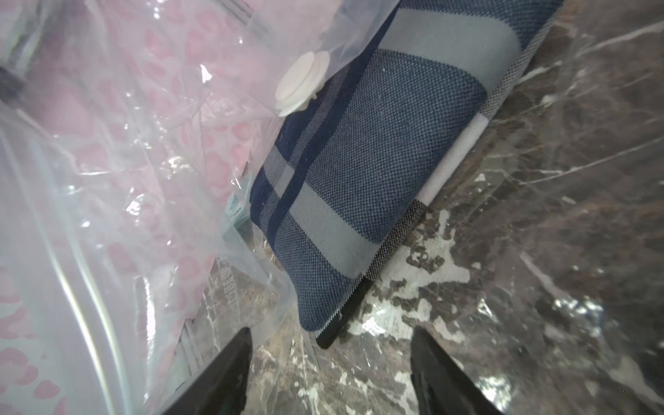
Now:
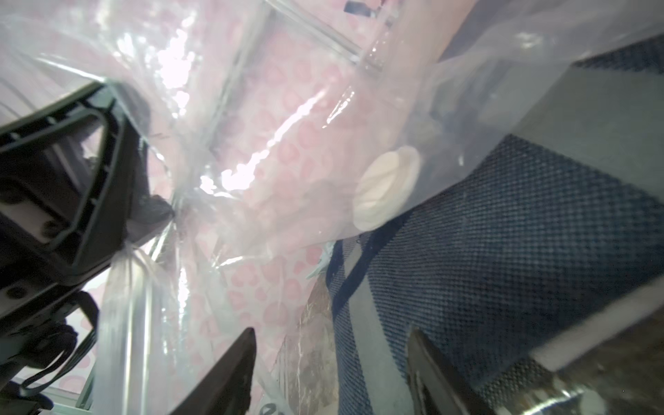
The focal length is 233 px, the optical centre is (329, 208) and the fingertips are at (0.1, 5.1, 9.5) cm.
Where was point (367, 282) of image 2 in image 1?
[307, 185]
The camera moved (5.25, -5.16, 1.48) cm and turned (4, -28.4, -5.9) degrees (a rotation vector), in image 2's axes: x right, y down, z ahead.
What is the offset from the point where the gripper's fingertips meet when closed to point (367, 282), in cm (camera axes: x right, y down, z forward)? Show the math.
Same point in image 1: (307, 185)
Lens distortion: small, but non-square pixels can throw off triangulation
Depth by eye: about 17.3 cm
Right of the camera: about 2.9 cm
Down from the camera: about 5.1 cm
Offset = (right, down, depth) - fingertips = (2.9, 5.1, 17.3) - (0.1, 5.1, 9.5) = (2.8, 0.0, 7.8) cm
Would closing now pinch that exact spot? no
